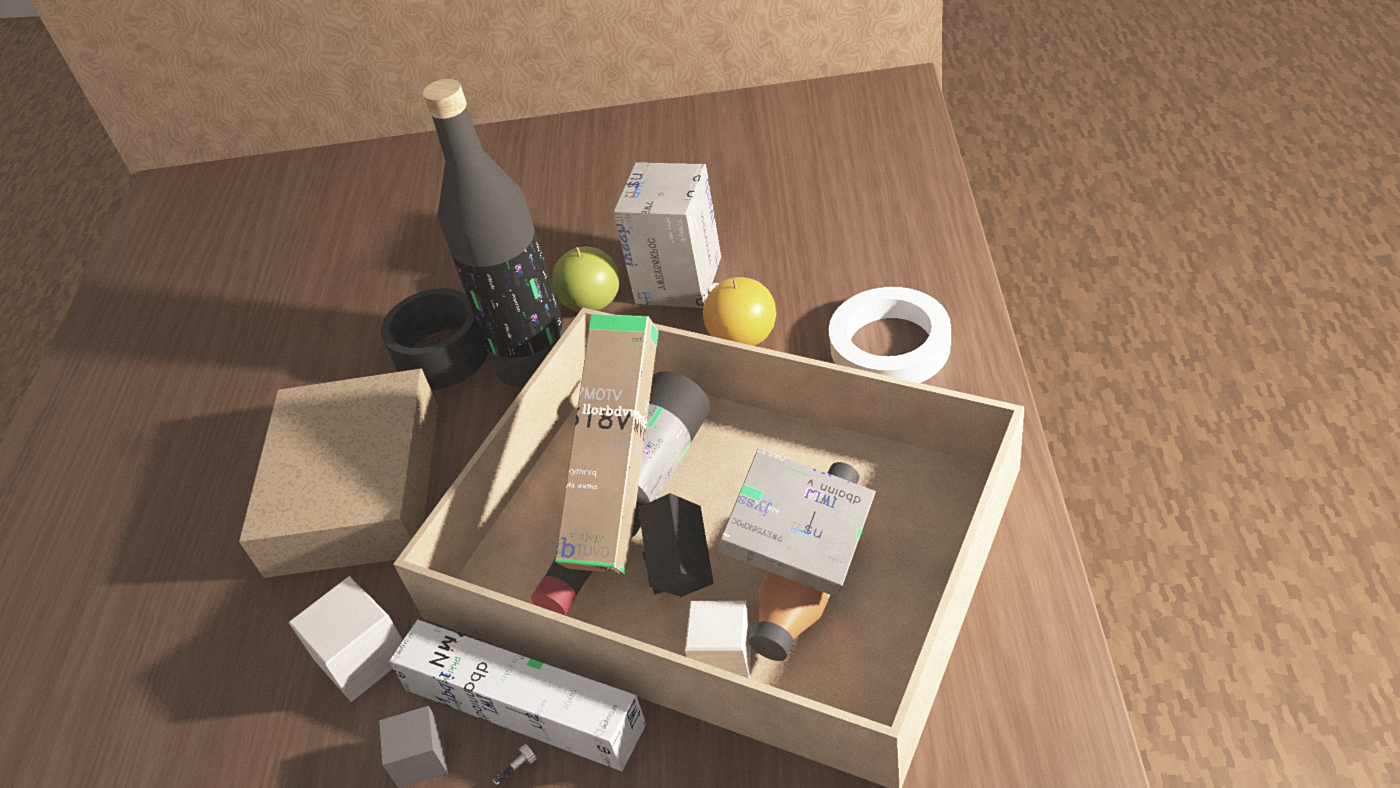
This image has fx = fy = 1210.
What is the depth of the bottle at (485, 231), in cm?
103.1
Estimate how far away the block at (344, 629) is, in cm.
92.9
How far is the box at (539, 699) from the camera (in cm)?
92.2
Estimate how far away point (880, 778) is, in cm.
81.7
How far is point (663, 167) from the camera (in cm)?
115.7
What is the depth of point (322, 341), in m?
1.23
